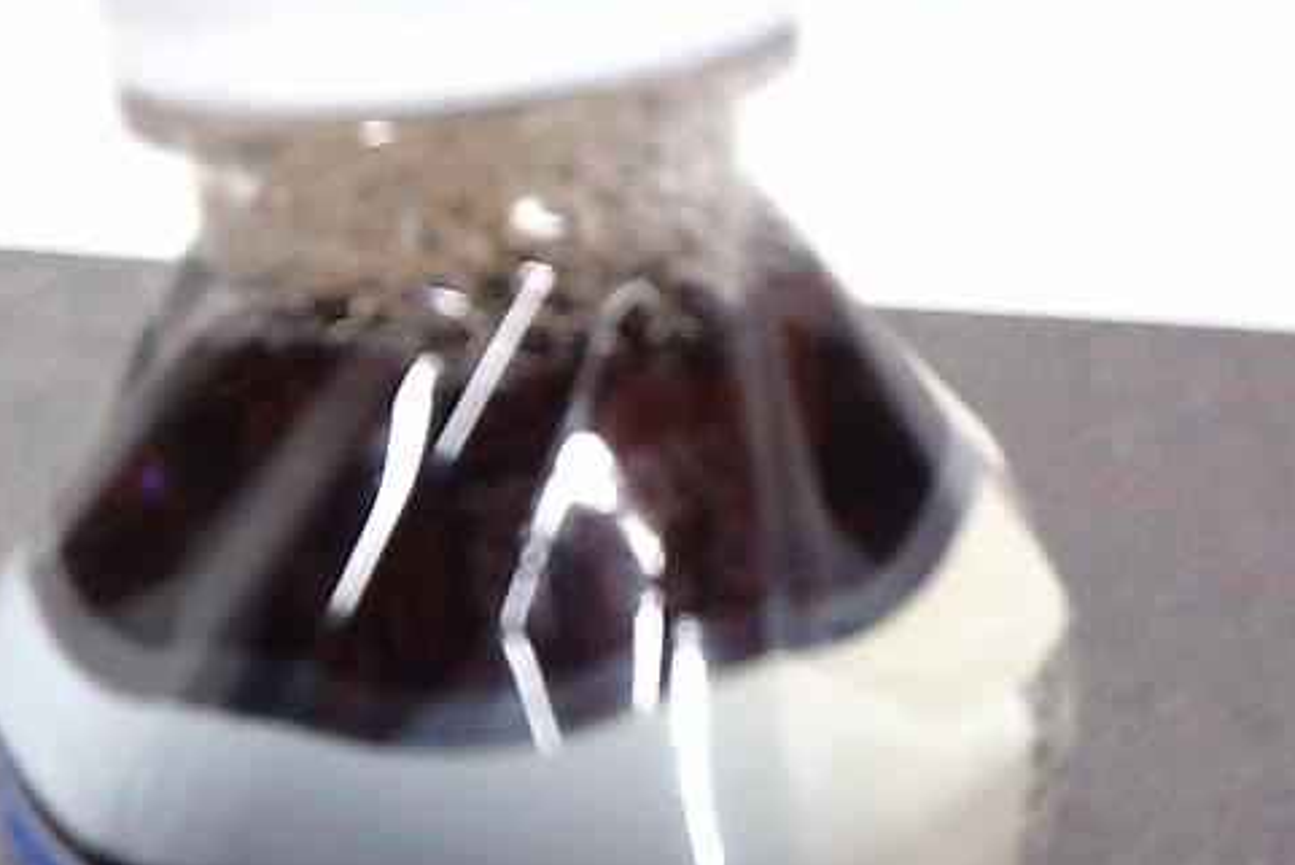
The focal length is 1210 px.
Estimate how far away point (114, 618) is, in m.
0.203
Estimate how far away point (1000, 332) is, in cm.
51.8
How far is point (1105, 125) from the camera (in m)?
0.484
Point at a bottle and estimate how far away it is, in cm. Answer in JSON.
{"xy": [520, 683], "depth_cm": 15.8}
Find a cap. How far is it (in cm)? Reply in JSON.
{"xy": [364, 44], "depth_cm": 36.5}
